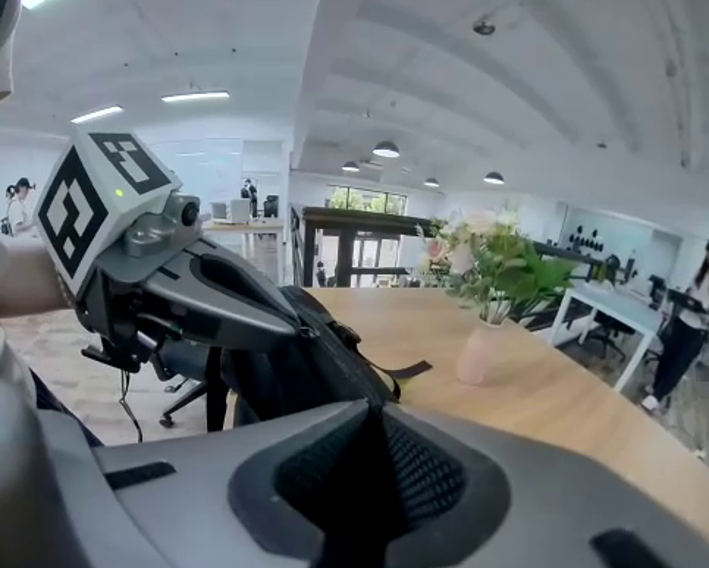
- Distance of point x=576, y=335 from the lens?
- The distance from the camera to point x=576, y=335 is 1.835 m.
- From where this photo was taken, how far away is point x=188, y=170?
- Measured from the camera, point x=188, y=170 is 4.022 m away.
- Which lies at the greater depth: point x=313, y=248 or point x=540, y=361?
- Between point x=313, y=248 and point x=540, y=361, the greater distance from the camera belongs to point x=313, y=248.
